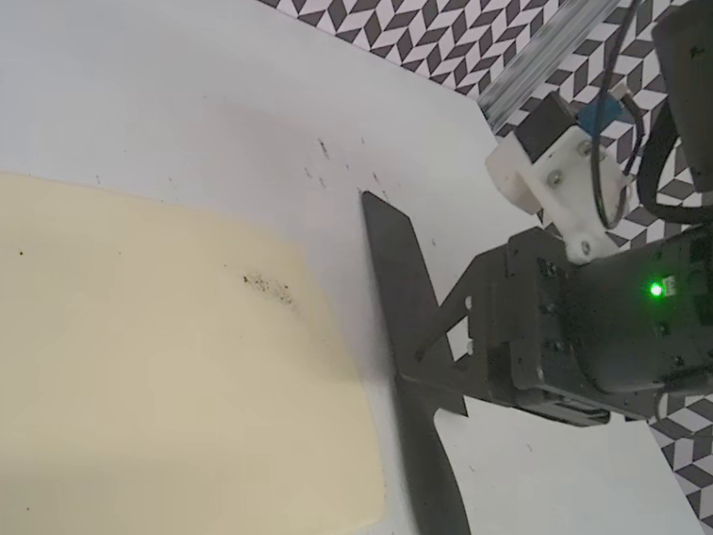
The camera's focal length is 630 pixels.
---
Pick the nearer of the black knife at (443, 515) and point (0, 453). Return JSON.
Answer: {"estimate": "point (0, 453)"}
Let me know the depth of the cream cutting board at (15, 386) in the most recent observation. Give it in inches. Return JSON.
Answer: {"estimate_in": 9.6}
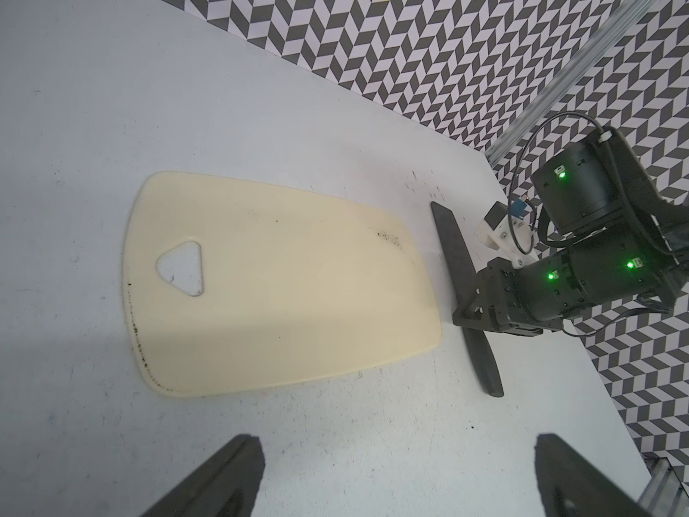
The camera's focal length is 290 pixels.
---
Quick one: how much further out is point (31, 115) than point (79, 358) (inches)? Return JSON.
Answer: {"estimate_in": 2.4}
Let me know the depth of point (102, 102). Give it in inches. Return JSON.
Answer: {"estimate_in": 11.4}
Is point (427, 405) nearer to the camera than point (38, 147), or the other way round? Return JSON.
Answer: {"estimate": "point (38, 147)"}
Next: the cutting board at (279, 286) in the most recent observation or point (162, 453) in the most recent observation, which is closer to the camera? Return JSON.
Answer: {"estimate": "point (162, 453) in the most recent observation"}
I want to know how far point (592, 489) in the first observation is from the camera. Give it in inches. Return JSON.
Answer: {"estimate_in": 21.4}
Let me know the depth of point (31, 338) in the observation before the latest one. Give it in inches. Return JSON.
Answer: {"estimate_in": 10.3}
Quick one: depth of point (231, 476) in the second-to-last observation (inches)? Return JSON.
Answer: {"estimate_in": 11.7}
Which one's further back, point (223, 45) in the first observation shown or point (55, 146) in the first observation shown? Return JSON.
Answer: {"estimate": "point (223, 45) in the first observation shown"}
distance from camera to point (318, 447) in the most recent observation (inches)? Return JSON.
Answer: {"estimate_in": 9.0}
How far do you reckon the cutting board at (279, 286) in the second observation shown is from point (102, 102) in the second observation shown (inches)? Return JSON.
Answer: {"estimate_in": 9.0}
